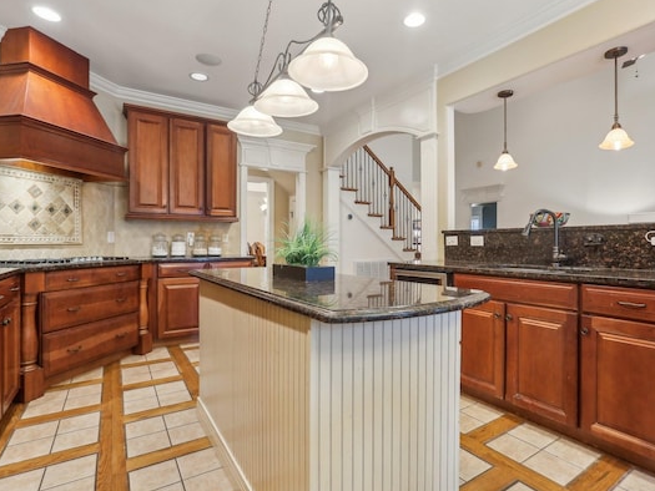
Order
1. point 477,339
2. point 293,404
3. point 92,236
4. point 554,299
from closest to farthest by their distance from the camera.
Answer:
point 293,404, point 554,299, point 477,339, point 92,236

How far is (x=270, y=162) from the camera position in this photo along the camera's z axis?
16.8ft

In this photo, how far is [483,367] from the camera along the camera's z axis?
94.1 inches

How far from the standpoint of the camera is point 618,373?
1733 mm

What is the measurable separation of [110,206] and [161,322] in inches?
55.0

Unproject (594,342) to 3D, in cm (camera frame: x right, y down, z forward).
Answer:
(136, 49, 183)

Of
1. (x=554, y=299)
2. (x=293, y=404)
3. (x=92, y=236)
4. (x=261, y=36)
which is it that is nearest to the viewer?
(x=293, y=404)

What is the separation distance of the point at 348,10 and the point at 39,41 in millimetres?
2458

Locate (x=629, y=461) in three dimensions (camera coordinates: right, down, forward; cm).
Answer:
(150, 107, 176)

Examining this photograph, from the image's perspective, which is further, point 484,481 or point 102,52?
point 102,52

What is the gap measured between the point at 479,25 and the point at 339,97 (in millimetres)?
1836

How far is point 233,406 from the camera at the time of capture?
69.3 inches

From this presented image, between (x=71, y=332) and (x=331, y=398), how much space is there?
274cm

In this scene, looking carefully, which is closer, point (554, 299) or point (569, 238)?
point (554, 299)

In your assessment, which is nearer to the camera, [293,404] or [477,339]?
[293,404]

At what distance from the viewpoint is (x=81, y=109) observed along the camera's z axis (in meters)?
3.36

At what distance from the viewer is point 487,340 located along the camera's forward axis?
7.74ft

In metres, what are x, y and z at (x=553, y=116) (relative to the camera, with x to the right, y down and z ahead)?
(3.72, -2.12, 5.96)

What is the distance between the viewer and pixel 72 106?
328cm

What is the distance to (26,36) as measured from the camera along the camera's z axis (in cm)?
306

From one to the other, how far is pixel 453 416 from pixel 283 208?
6.36m

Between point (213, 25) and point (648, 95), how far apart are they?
18.4 ft

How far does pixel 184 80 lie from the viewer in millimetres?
4020
